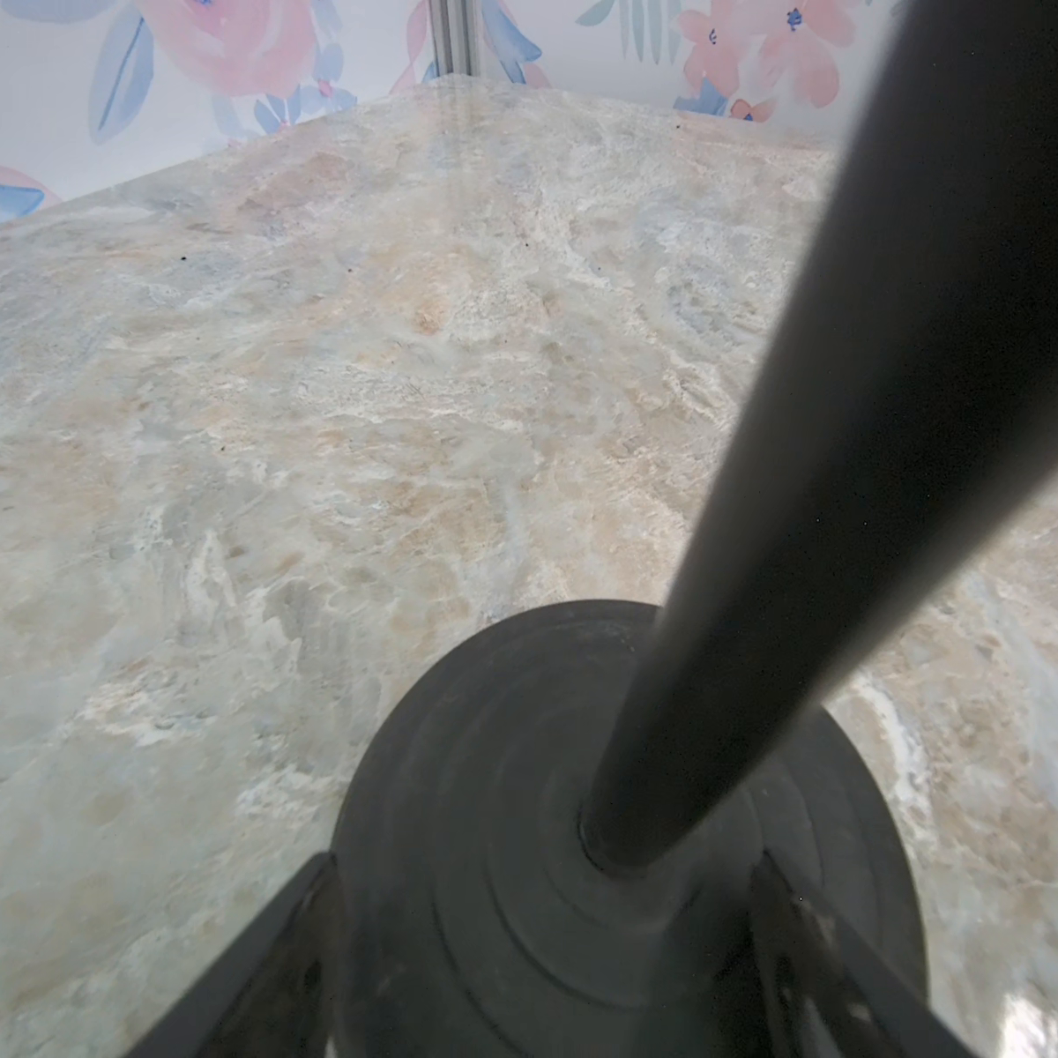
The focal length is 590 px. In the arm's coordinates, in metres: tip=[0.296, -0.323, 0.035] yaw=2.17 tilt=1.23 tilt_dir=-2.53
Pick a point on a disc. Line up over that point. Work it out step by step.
Disc: pixel (506, 953)
Spot straight below the gripper: (553, 891)
Offset right in the picture ~ -0.008 m
Offset up in the picture ~ -0.008 m
Picture right, in the arm's axes = (cos(yaw), sin(yaw)) = (cos(2.17), sin(2.17)) = (-0.564, 0.826)
Picture up, in the arm's axes = (-sin(yaw), cos(yaw)) = (-0.826, -0.564)
Move = offset right * picture right + offset up * picture up = -0.008 * (-0.564, 0.826) + (-0.008) * (-0.826, -0.564) = (0.011, -0.002) m
New position = tip + move = (0.296, -0.323) + (0.011, -0.002) = (0.307, -0.325) m
Distance to move = sqrt(0.011**2 + (-0.002)**2) = 0.011 m
Lined up already (within 0.02 m)? 0.011 < 0.02, so yes
